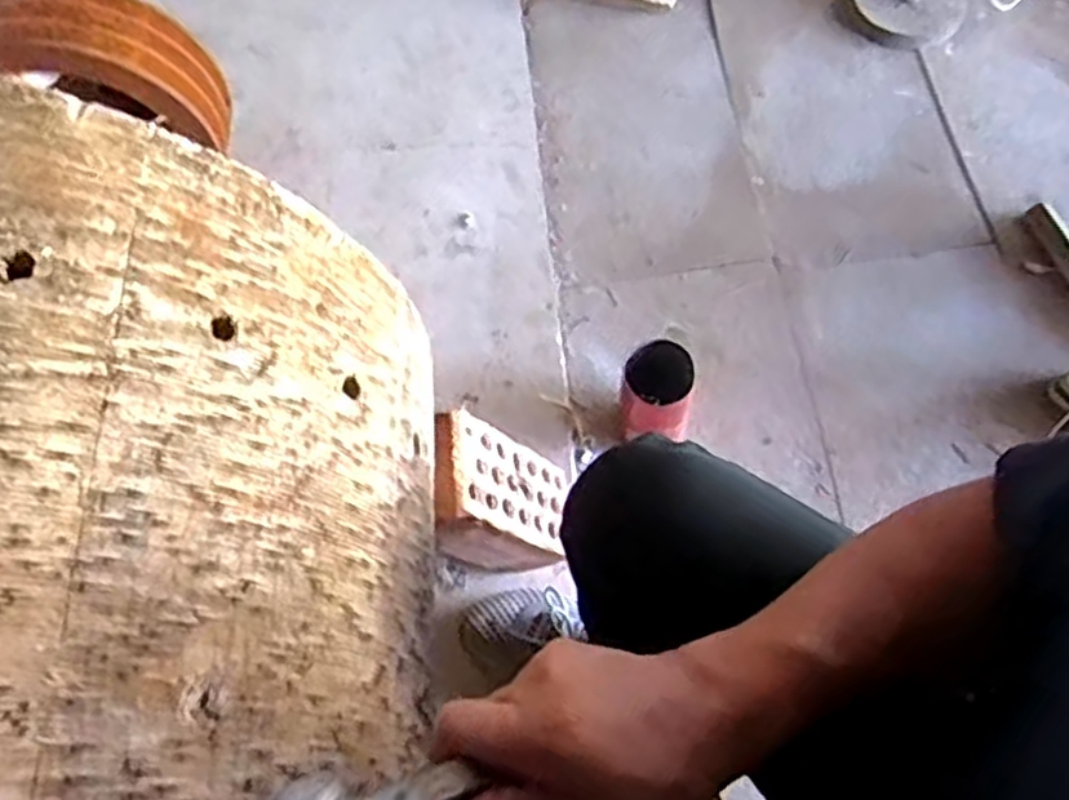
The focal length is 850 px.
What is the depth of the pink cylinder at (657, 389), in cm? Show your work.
Endpoints: (666, 338), (666, 438)
True size ≈ 11.6 cm
Size in the image = 438 − 338 = 100 px
Distance = focal length × true size / size in the image = 850 × 11.6 / 100 = 98.6 cm
